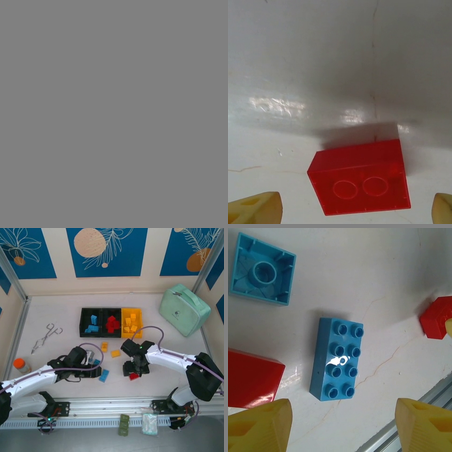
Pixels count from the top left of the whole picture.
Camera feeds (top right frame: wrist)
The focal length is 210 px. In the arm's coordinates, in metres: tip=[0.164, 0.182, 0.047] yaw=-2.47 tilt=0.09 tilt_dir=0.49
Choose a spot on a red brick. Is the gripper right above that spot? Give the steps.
Red brick: pixel (361, 184)
Going straight down, the gripper lands at: (359, 184)
Gap right in the picture ≈ 0.001 m
Gap up in the picture ≈ -0.001 m
Picture right, in the arm's axes = (cos(yaw), sin(yaw)) = (cos(-2.47), sin(-2.47)) = (-0.783, -0.622)
Picture up, in the arm's axes = (-sin(yaw), cos(yaw)) = (0.622, -0.783)
Move = gap right × picture right + gap up × picture up = 0.001 × (-0.783, -0.622) + (-0.001) × (0.622, -0.783) = (-0.001, 0.000) m
New position = tip + move = (0.164, 0.182) + (-0.001, 0.000) = (0.163, 0.182) m
Distance to move = √((-0.001)² + 0.000²) = 0.001 m
Lined up (within 0.02 m)? 0.001 < 0.02, so yes
